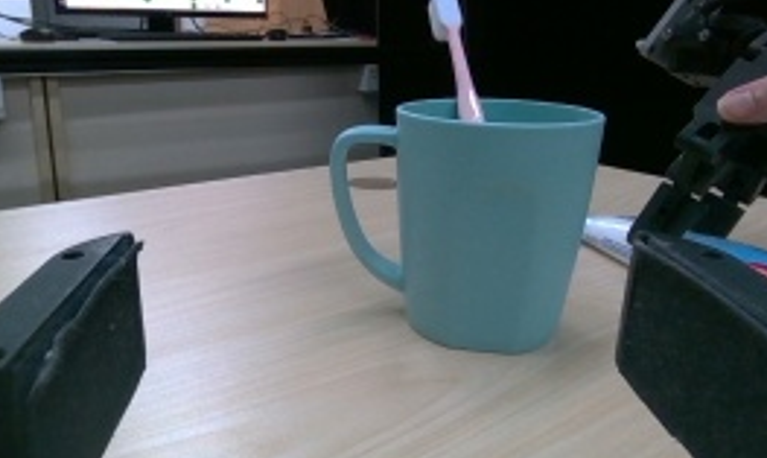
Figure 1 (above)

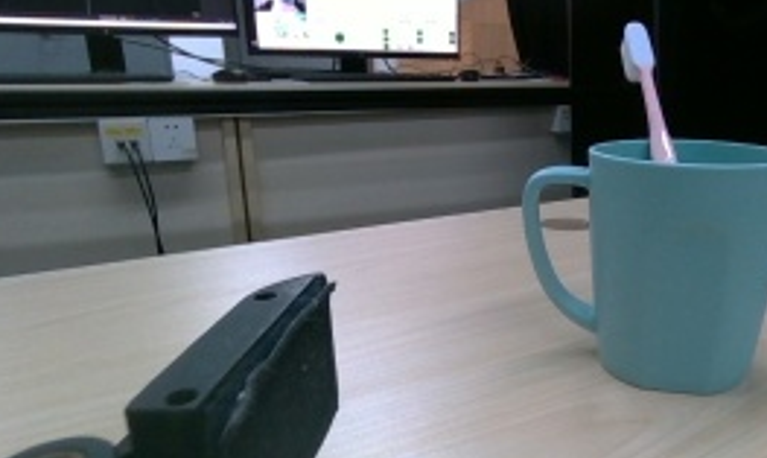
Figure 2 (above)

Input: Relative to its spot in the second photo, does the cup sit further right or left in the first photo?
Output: left
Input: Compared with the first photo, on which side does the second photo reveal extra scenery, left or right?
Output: left
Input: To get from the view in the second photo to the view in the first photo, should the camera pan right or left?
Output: right
